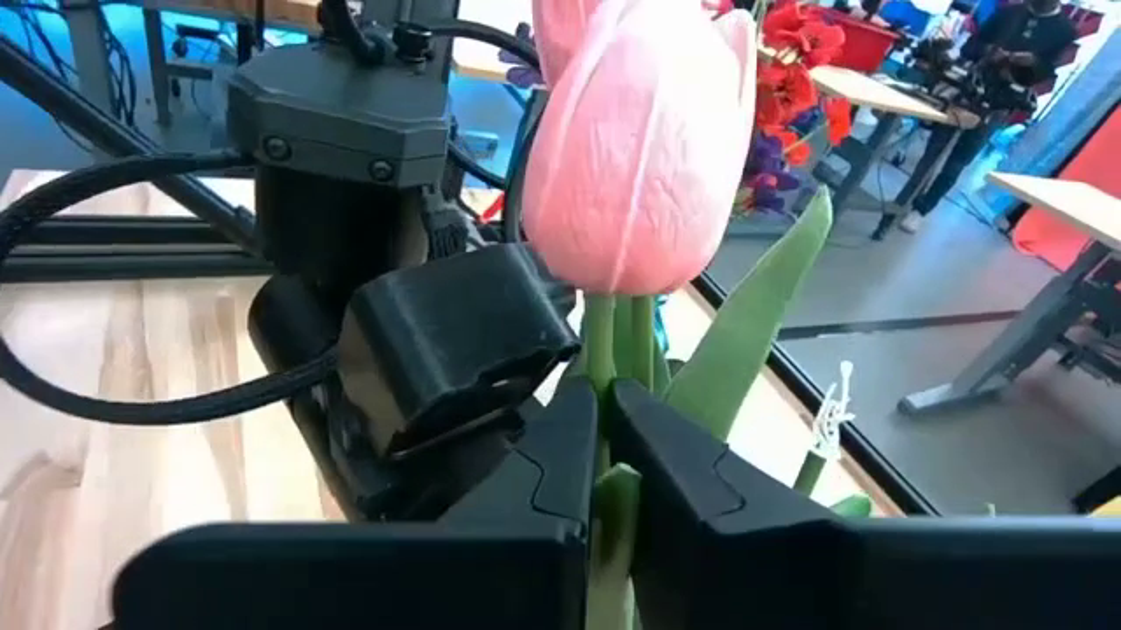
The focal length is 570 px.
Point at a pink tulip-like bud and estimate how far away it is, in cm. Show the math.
Position in the image: (643, 133)
Opposite edges: (542, 120), (741, 169)
Span in the image = √((741 - 542)² + (169 - 120)²) = 205 px
Physical span ≈ 3.5 cm
Depth = focal length · physical span / span in the image = 570 · 3.5 / 205 = 9.7 cm
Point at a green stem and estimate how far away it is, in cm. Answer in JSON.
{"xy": [643, 342], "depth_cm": 11.3}
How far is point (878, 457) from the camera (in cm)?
56.0
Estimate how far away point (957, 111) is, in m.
3.02
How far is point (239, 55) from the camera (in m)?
2.36
